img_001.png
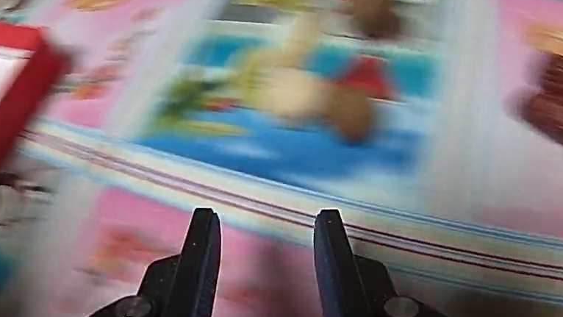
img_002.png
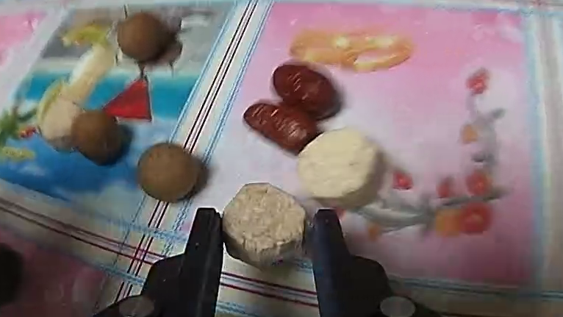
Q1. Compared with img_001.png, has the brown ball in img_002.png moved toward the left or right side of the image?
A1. left

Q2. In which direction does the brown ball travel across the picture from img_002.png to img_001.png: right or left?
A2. right

